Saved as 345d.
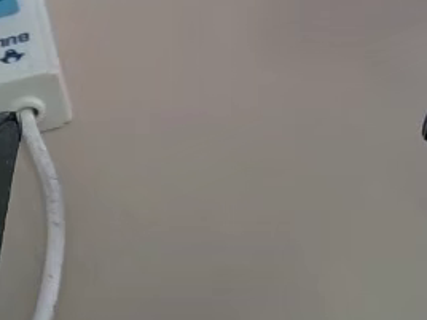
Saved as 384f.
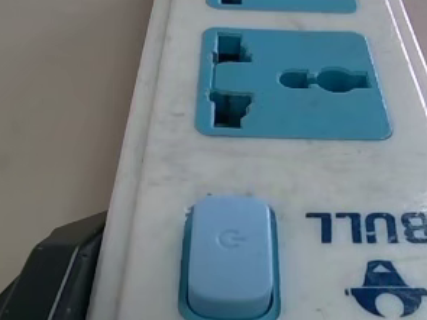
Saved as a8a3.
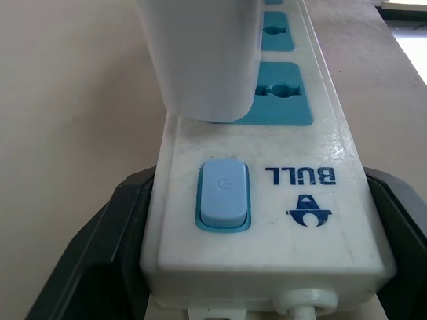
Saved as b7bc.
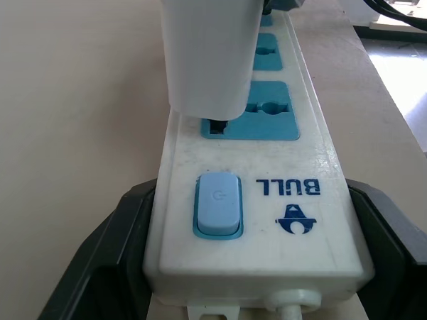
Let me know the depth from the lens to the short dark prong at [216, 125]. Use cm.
9.7 cm

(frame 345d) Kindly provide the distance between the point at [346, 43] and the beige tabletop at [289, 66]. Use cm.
3.3 cm

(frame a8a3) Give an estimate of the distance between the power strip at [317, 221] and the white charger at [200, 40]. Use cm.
5.0 cm

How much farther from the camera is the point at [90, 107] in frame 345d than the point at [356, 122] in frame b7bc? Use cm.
12.4 cm

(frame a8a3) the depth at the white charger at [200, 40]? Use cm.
6.5 cm

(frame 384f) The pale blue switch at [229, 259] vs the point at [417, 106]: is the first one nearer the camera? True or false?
True

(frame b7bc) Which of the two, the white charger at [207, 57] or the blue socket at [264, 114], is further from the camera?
The blue socket

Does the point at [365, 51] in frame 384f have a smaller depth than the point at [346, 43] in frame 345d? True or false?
True

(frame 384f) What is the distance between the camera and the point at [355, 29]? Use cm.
12.1 cm

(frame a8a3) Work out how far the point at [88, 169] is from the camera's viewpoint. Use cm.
12.2 cm

